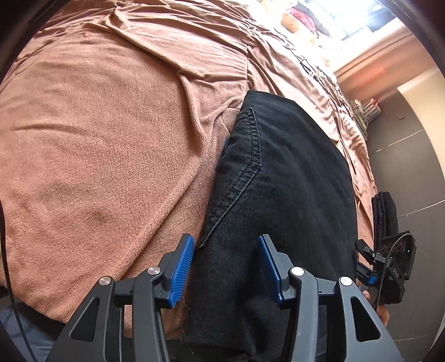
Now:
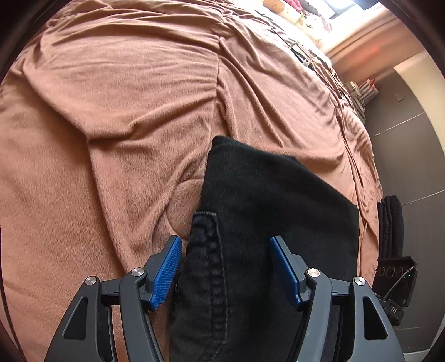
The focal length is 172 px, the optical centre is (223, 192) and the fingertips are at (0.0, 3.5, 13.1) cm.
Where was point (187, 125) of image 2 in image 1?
[232, 85]
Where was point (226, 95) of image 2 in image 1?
[254, 78]
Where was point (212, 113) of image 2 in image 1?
[245, 85]
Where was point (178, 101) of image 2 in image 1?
[226, 74]
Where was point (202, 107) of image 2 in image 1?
[239, 81]
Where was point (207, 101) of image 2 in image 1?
[242, 79]
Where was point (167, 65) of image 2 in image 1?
[217, 55]
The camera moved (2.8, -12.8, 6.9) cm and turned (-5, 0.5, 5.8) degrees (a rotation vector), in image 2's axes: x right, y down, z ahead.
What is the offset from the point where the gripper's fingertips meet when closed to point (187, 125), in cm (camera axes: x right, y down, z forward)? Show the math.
Match in image 1: (232, 85)
Lens distortion: too large to triangulate
Estimated depth ≈ 15.2 cm
Right of the camera ≈ -3.4 cm
Down from the camera ≈ -6.4 cm
Offset = (right, down, depth) - fingertips = (-3.4, -6.4, 15.2) - (0.0, 3.5, 13.1) = (-3.4, -9.9, 2.1) cm
Between the fingers? no
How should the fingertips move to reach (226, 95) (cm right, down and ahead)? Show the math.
Match in image 1: (254, 78)
Lens distortion: too large to triangulate
Estimated depth ≈ 18.1 cm
Right of the camera ≈ 0.4 cm
Down from the camera ≈ -11.6 cm
Offset = (right, down, depth) - fingertips = (0.4, -11.6, 18.1) - (0.0, 3.5, 13.1) = (0.4, -15.1, 5.0) cm
Between the fingers? no
